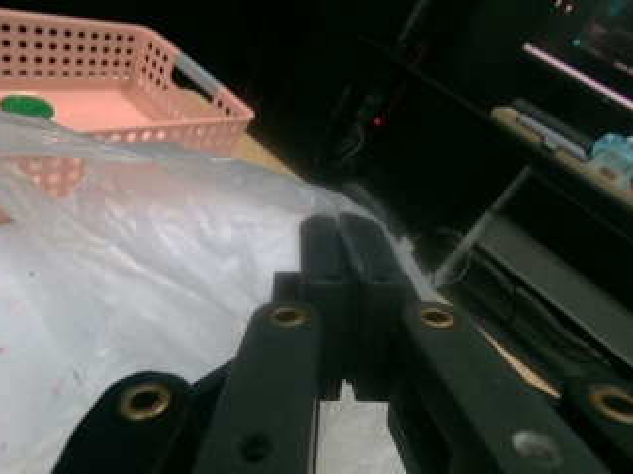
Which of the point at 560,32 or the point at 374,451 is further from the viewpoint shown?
the point at 560,32

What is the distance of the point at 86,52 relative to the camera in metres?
0.480

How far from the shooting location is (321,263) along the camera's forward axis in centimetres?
8.8

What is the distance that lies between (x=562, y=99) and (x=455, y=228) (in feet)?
1.874

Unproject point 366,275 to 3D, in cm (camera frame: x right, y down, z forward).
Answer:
(0.9, 0.7, 8.2)

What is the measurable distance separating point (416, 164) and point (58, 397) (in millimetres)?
1854

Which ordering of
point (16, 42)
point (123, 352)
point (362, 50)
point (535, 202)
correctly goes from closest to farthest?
point (123, 352) → point (16, 42) → point (362, 50) → point (535, 202)

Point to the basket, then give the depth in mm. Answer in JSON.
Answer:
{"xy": [62, 60], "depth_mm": 466}

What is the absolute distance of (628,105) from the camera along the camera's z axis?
131.2cm

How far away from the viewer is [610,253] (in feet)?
4.744

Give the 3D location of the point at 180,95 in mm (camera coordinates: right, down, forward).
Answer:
(-162, -168, 505)

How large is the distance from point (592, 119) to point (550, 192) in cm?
26.2

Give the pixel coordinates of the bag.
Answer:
(82, 247)

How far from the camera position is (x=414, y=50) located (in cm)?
194.1

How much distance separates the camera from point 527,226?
1560 millimetres

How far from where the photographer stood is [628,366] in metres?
1.514

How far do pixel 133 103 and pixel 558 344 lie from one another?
1.876 metres

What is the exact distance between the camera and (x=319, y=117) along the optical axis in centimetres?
169.1

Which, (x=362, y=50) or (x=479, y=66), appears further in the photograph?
(x=479, y=66)
